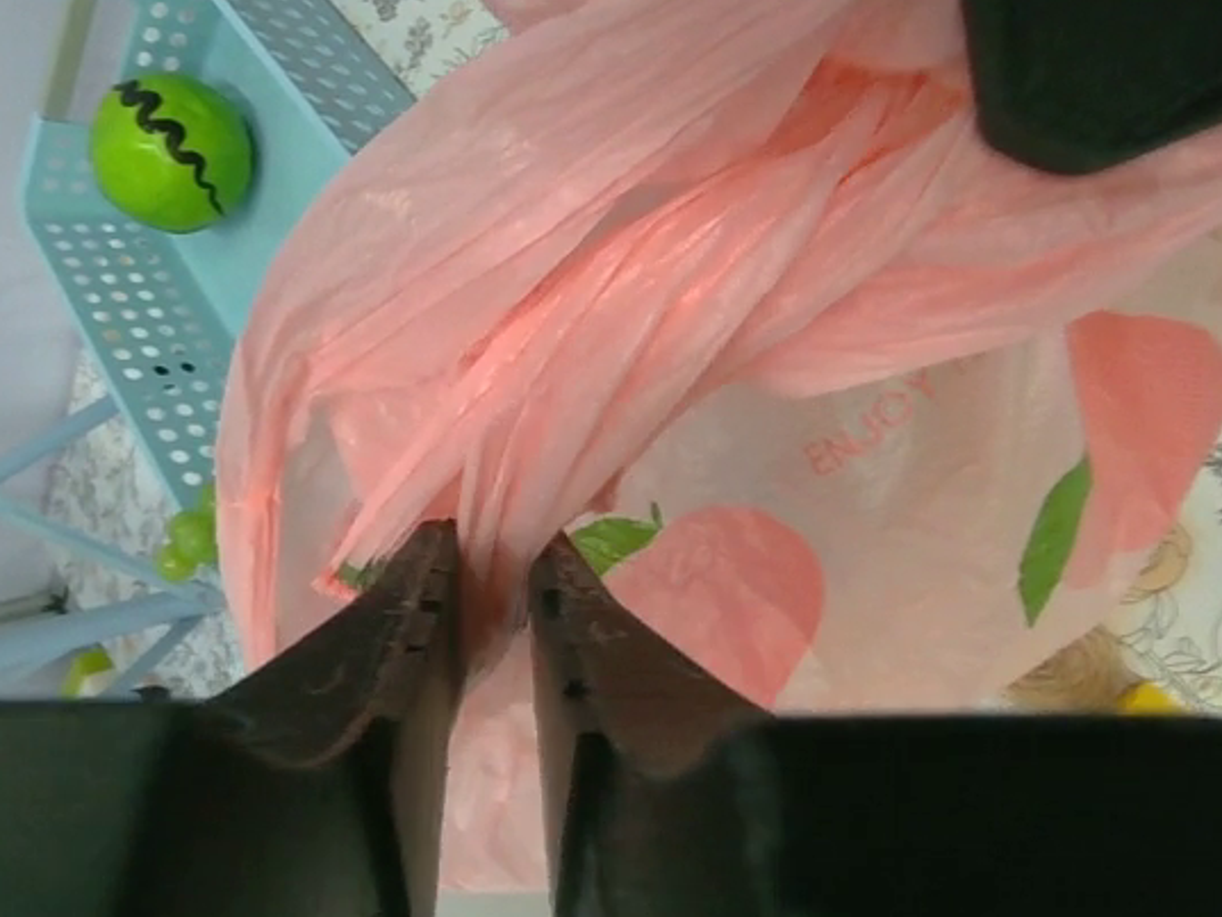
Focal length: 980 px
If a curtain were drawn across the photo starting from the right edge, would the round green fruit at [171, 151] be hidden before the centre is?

no

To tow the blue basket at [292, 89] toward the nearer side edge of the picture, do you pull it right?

no

